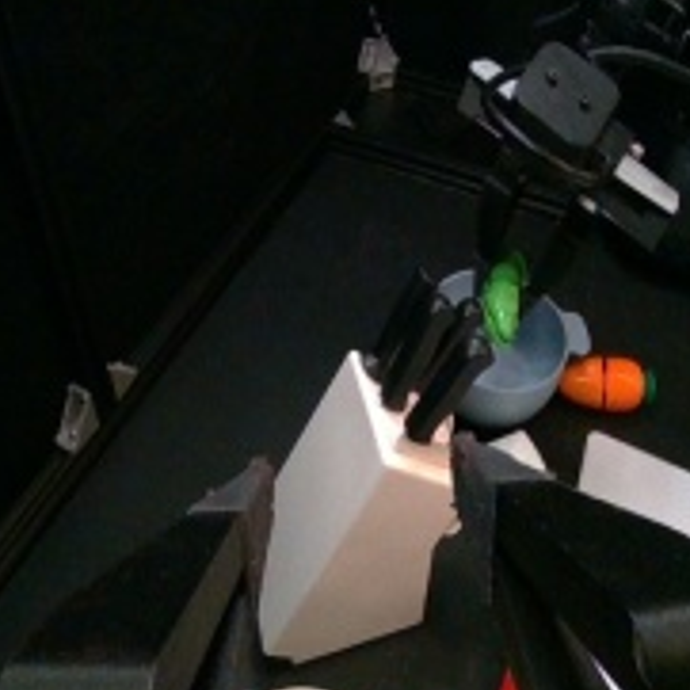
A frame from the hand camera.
Euclidean distance the surface at (554, 74) to the knife block at (352, 508) ... 0.21 meters
depth reading for the surface at (55, 93) ... 0.43 meters
